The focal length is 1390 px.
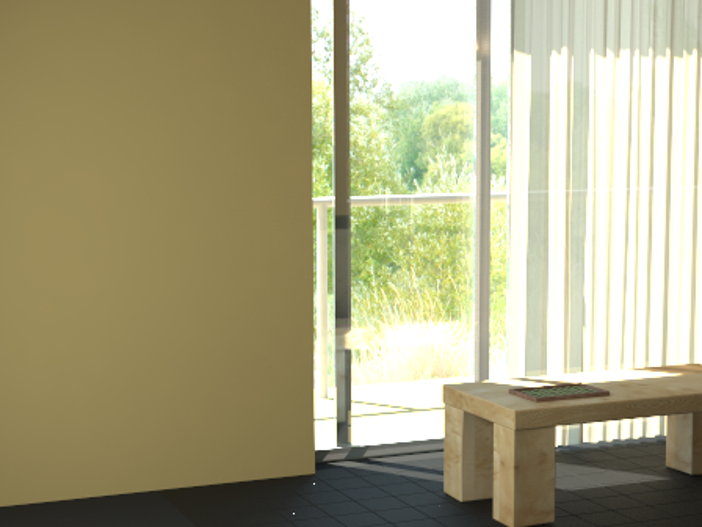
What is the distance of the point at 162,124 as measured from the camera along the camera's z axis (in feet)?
16.4

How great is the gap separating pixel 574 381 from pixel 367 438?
0.96m

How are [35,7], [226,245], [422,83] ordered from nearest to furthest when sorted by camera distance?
[35,7]
[226,245]
[422,83]

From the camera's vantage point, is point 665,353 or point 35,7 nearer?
point 35,7

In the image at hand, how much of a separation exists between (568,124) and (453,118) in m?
0.46

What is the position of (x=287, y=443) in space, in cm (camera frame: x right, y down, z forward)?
(-24, 69, 532)

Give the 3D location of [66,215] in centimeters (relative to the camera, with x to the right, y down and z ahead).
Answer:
(-101, -17, 490)

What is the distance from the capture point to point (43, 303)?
4893 mm

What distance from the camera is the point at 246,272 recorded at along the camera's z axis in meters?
5.19

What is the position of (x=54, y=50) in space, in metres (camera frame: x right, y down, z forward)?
(-1.04, -0.74, 4.83)

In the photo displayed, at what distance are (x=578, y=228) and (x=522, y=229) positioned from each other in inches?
10.6

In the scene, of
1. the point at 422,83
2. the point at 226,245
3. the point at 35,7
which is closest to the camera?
the point at 35,7

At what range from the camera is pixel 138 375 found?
5057mm

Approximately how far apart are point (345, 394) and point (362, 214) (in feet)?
2.38

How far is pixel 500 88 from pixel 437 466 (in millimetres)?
1570

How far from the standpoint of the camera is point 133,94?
4958 millimetres

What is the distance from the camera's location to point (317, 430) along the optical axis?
555cm

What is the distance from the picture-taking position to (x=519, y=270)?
5612 millimetres

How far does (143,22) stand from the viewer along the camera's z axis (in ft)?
16.2

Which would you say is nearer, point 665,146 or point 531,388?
point 531,388

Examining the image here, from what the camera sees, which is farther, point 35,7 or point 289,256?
point 289,256

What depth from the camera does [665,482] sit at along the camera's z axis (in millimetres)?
5258

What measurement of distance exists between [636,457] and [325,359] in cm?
132
